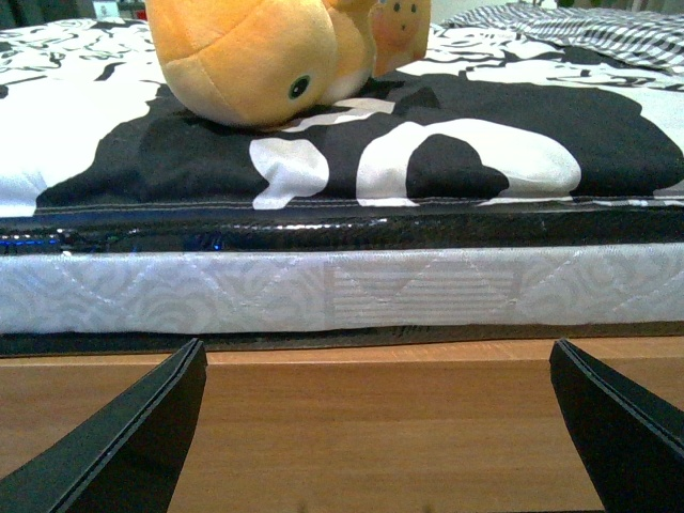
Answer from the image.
1. State the up/down offset of the paper tag at (400, 21) from the gripper's pointing line in the end effector's frame. I need it in meters.
up: 0.066 meters
2. By how much, and which way, is the paper tag at (400, 21) off to the side of the gripper in meters?
right: 0.033 meters
3. Is the small orange-yellow plush animal at (248, 63) at a distance of less than 0.3 meters from the tips of the gripper fingers? True or false?
true
4. Moving forward 0.14 meters along where it's aimed, does the hand stay short of the paper tag at (400, 21)? True or false?
true
